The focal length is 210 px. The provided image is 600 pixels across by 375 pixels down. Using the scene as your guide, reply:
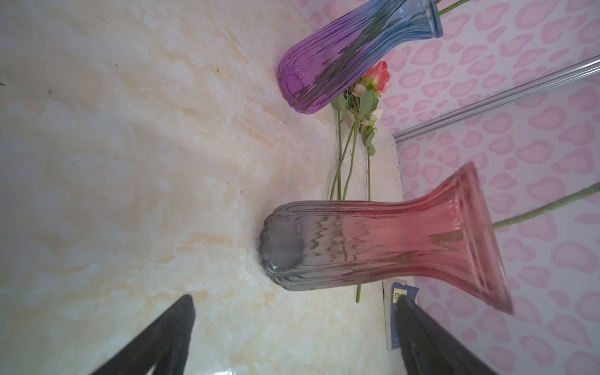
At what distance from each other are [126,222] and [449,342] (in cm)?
21.3

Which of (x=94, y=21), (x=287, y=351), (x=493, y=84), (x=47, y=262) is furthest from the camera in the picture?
(x=493, y=84)

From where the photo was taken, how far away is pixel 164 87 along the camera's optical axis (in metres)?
0.216

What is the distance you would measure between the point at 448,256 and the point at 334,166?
31.9 centimetres

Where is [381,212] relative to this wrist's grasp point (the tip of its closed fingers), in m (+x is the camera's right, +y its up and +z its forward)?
(0.081, 0.030, 0.093)

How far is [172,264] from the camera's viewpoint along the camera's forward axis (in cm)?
18.9

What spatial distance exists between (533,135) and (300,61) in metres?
0.772

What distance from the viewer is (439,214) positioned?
14.6cm

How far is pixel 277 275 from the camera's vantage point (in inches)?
9.51

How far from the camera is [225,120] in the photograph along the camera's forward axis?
0.865ft

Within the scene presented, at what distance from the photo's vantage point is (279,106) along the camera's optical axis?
34.9 cm

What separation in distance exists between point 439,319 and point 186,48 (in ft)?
2.944

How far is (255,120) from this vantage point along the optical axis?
0.991 feet

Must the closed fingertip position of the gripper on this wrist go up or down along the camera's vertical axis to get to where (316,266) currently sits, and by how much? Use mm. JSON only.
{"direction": "down", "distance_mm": 22}

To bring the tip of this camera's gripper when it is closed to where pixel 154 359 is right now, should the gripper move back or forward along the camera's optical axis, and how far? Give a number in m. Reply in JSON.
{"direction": "back", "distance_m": 0.026}

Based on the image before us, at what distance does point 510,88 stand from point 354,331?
33.11 inches

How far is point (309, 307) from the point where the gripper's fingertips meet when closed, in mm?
240

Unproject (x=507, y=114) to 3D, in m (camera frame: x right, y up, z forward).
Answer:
(0.701, 0.221, 0.681)

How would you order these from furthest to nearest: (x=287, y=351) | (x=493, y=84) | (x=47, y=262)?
(x=493, y=84) → (x=287, y=351) → (x=47, y=262)

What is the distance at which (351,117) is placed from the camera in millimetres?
542

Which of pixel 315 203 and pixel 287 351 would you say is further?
pixel 287 351

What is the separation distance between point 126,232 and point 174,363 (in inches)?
5.10

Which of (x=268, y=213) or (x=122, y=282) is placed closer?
(x=122, y=282)

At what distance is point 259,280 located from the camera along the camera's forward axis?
252 millimetres

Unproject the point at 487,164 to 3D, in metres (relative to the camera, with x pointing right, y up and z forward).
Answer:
(0.637, 0.070, 0.683)

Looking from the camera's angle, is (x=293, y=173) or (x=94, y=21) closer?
(x=94, y=21)

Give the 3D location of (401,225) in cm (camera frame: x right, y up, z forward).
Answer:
(8.8, -2.8, 17.0)
